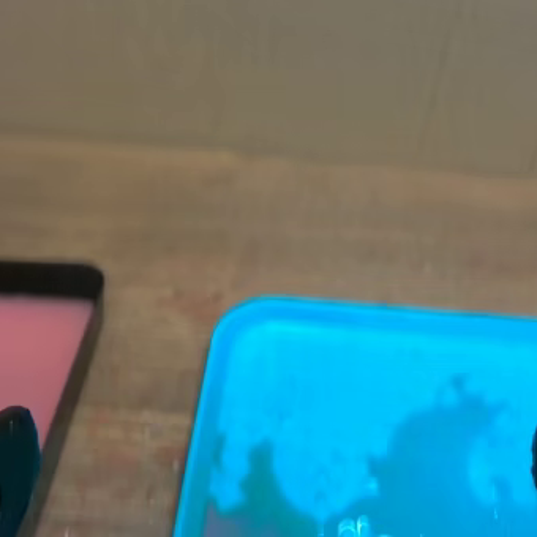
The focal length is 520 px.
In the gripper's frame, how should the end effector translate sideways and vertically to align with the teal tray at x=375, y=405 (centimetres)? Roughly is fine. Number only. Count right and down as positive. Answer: (6, 18)
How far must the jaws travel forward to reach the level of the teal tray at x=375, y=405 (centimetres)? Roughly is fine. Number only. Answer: 21
